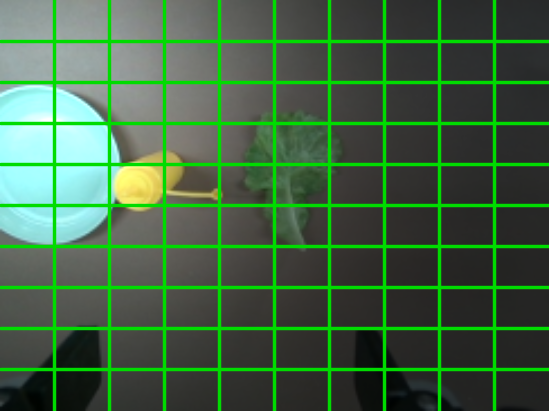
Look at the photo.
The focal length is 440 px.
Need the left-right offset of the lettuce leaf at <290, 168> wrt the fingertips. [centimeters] Right by 5.2 centimeters.
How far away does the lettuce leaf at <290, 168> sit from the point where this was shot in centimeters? 53.9 centimeters.
